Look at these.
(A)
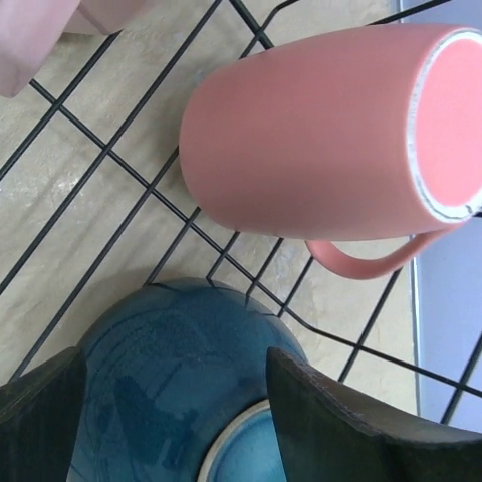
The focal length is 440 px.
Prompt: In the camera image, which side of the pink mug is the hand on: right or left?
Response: left

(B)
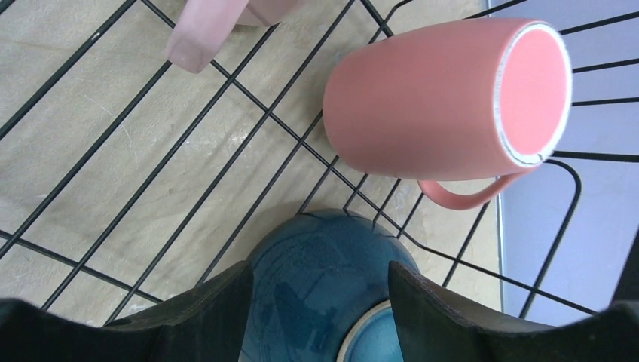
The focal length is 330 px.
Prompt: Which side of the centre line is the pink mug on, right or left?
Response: right

